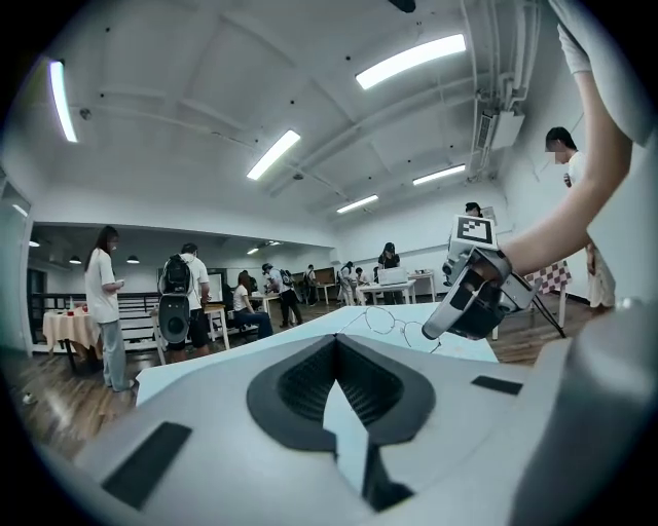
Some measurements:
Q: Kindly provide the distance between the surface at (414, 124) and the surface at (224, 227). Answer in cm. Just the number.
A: 426
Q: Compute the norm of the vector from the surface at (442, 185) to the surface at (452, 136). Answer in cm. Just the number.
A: 175
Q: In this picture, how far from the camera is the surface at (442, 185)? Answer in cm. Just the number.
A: 375
